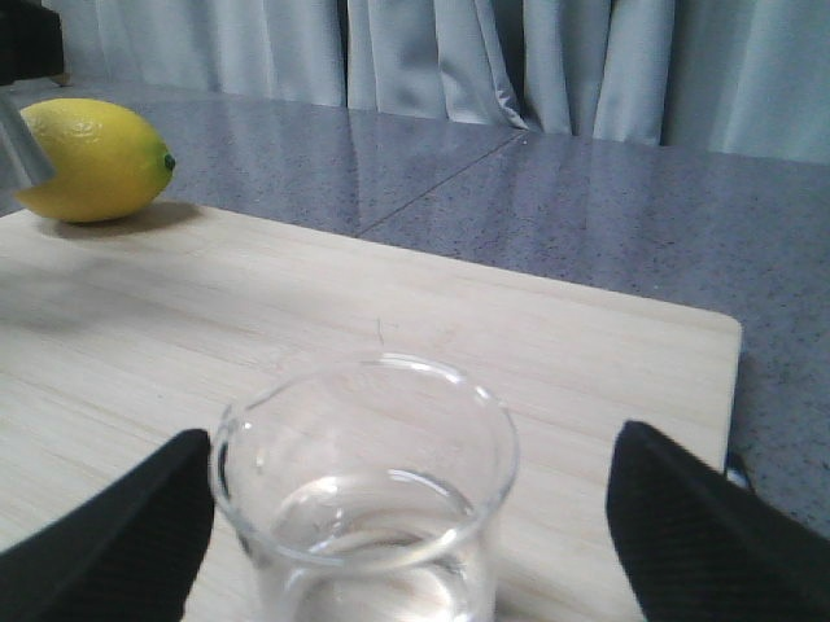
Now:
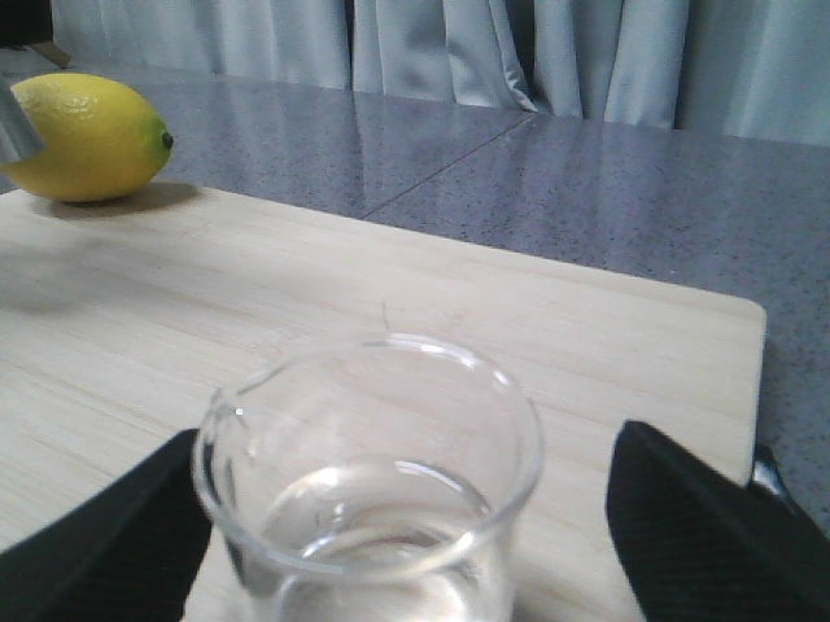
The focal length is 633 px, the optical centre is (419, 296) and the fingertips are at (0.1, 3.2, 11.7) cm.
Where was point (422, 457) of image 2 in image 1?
[413, 466]
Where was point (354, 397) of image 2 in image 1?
[351, 410]
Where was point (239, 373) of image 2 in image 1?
[242, 388]
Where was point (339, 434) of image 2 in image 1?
[337, 446]
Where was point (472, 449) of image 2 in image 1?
[458, 457]
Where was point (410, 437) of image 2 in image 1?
[402, 447]
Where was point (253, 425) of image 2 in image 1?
[260, 438]
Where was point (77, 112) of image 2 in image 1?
[82, 136]
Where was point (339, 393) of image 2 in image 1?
[337, 407]
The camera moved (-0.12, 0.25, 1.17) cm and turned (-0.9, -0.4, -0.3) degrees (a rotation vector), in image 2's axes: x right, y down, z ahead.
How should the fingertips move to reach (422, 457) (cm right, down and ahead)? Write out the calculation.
In image 1: (413, 466)
Lens distortion: small
Without the rotation = (413, 466) rotated by (0.9, 0.4, 0.3) degrees = (417, 455)
Shift in x = 417 - 422 = -5 px, too small to triangulate
Depth ~ 11.3 cm
Right of the camera = (x - centre x) * depth / focal length = (422 - 419) * 11.3 / 633 = 0.1 cm
Down from the camera = (y - centre y) * depth / focal length = (457 - 296) * 11.3 / 633 = 2.9 cm
From the fingertips = (right, down, depth) - fingertips = (0.1, 2.9, 11.3) - (0.1, 3.2, 11.7) = (0.0, -0.3, -0.4) cm
Is that point where the fingertips would close? yes
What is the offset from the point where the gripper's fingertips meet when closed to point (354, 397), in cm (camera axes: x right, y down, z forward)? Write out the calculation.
In image 1: (351, 410)
Lens distortion: small
Without the rotation = (351, 410) rotated by (0.9, 0.4, 0.3) degrees = (355, 399)
Shift in y = 399 - 397 = 2 px, too small to triangulate
Depth ~ 10.6 cm
Right of the camera = (x - centre x) * depth / focal length = (354 - 419) * 10.6 / 633 = -1.1 cm
Down from the camera = (y - centre y) * depth / focal length = (397 - 296) * 10.6 / 633 = 1.7 cm
From the fingertips = (right, down, depth) - fingertips = (-1.1, 1.7, 10.6) - (0.1, 3.2, 11.7) = (-1.2, -1.5, -1.1) cm
Is that point where the fingertips would close? no
